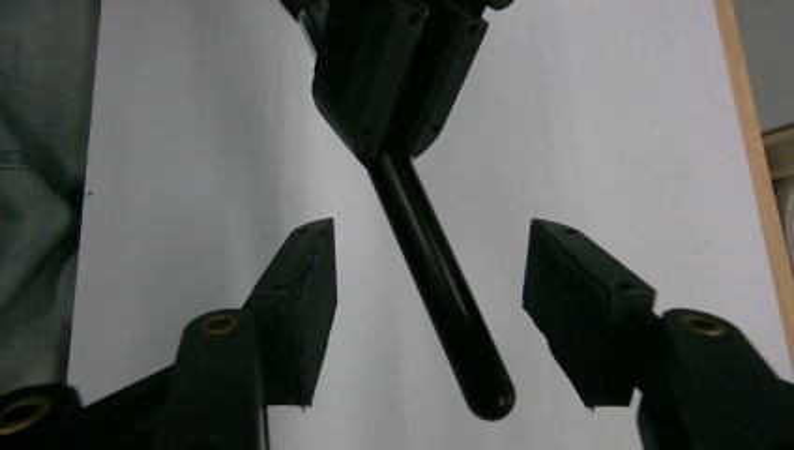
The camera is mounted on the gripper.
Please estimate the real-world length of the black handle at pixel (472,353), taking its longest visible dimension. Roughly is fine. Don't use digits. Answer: seven centimetres
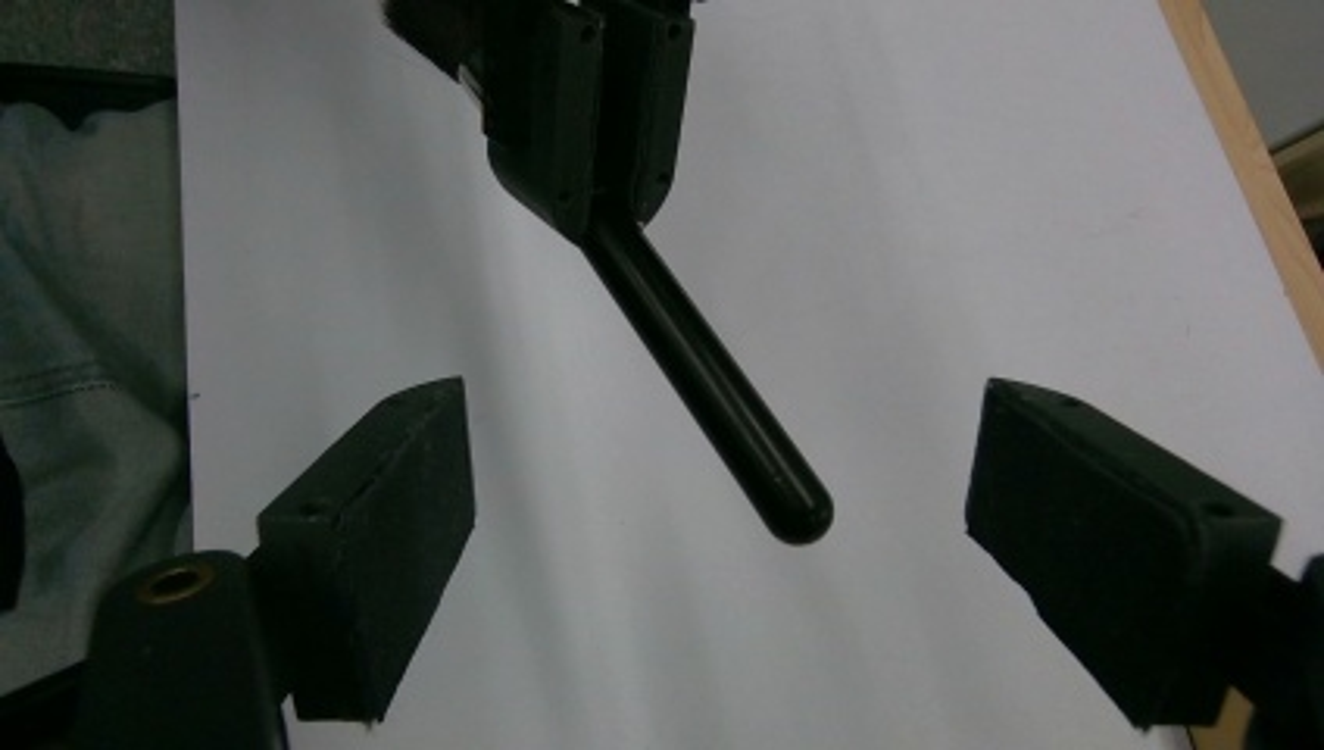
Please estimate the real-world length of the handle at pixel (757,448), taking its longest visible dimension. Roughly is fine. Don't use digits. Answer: seven centimetres
